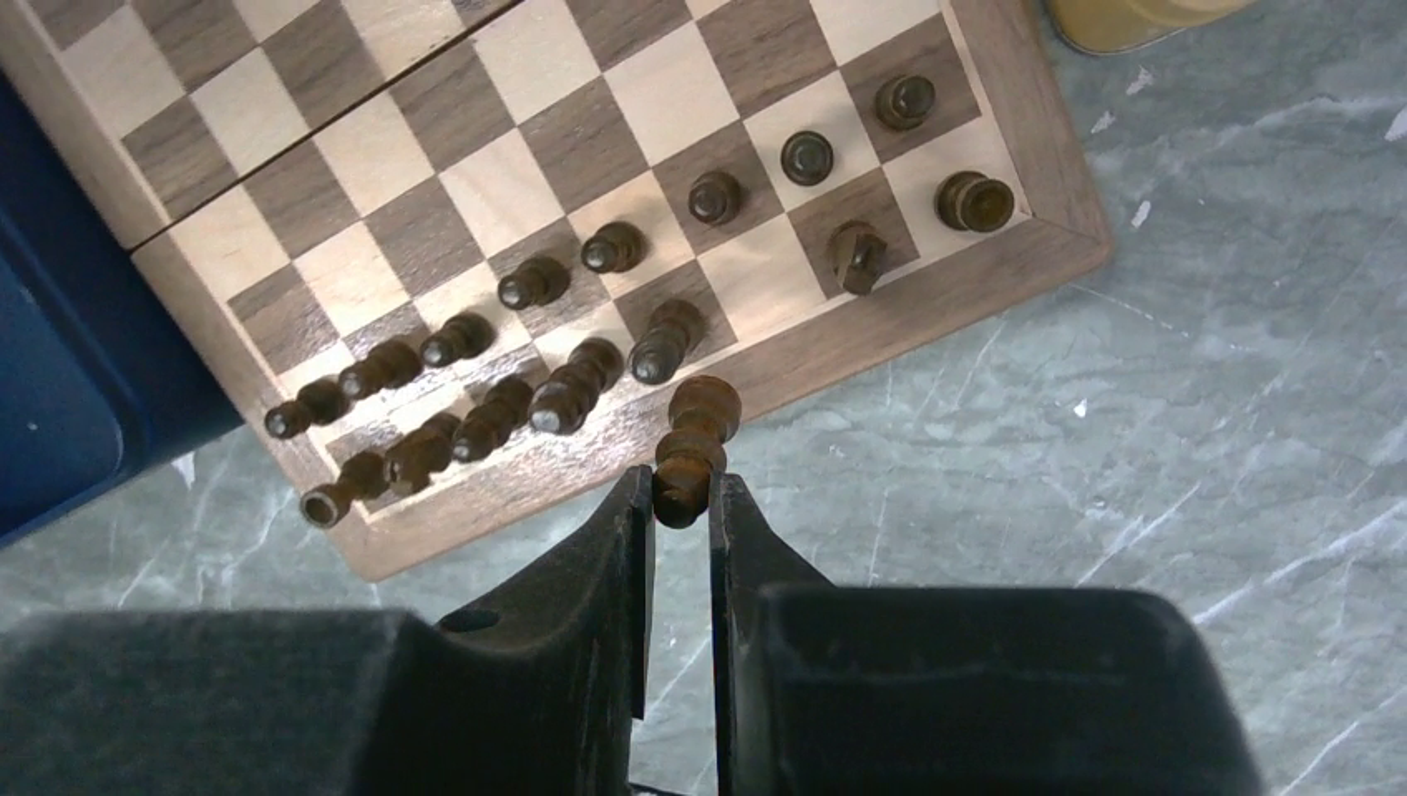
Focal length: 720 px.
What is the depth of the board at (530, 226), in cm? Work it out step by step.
Physical size ≈ 30.3 cm
Opposite edges: (152, 286), (1075, 141)
Size in pixels = √((1075 - 152)² + (286 - 141)²) = 934 px
Distance from the camera = focal length · physical size / size in pixels = 720 · 30.3 / 934 = 23.4 cm
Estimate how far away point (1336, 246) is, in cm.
22.6
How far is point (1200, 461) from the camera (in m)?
0.25
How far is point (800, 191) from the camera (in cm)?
21.5
